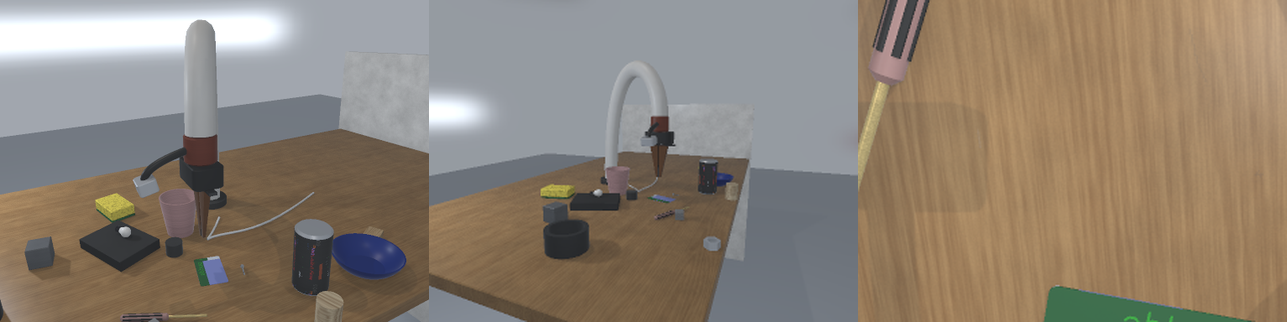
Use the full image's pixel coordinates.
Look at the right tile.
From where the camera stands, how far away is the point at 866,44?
20.1cm

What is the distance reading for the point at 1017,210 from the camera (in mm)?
202

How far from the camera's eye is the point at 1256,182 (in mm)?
191

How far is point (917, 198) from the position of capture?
20.6cm

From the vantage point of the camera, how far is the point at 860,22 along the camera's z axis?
0.656 ft

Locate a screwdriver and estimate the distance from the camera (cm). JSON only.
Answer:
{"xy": [903, 15], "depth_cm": 18.6}

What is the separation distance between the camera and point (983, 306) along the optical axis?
0.209m

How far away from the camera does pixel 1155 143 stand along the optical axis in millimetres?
194

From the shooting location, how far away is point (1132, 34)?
0.624 feet
